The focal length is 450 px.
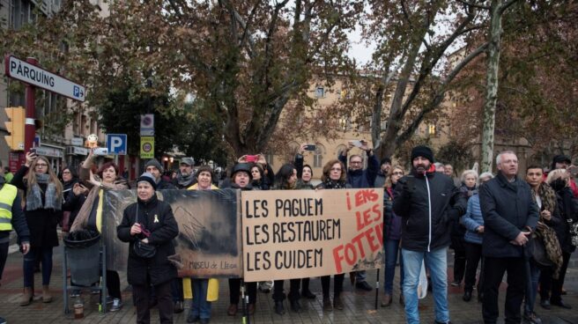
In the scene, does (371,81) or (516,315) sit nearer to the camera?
(516,315)

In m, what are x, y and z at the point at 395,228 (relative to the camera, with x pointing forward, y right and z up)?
(6.35, 1.48, -0.93)

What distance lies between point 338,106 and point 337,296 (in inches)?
721

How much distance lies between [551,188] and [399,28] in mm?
6832

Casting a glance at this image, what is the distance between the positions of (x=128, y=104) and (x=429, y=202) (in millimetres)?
24942

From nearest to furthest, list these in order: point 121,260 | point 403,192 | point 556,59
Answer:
point 403,192 < point 121,260 < point 556,59

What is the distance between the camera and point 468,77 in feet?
44.4

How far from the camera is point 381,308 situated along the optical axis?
6.16 meters

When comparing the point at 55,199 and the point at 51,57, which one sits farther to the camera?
the point at 51,57

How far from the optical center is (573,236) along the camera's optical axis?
6551 millimetres

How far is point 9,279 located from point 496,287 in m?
7.46

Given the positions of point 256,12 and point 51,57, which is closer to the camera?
point 51,57

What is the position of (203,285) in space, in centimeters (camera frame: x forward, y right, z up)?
(561, -106, -153)

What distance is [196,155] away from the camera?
40500mm

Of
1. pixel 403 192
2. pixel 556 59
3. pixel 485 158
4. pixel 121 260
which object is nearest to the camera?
pixel 403 192

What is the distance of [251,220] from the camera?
5613 mm

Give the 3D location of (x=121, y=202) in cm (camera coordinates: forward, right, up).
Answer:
(591, -218, -52)

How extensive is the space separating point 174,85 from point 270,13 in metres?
3.62

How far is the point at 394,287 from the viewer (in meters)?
7.32

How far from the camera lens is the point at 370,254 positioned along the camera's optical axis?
617 cm

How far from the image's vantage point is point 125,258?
5930mm

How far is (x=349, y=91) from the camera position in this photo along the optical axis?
52.2ft

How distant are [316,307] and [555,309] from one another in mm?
3231
